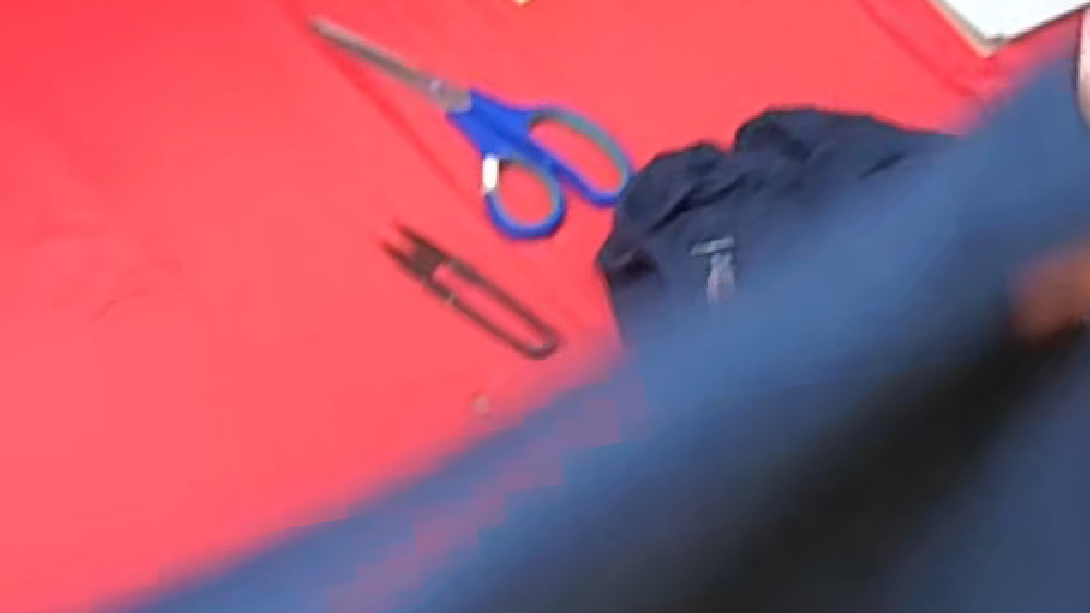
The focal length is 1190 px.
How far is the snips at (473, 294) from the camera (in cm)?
55.8
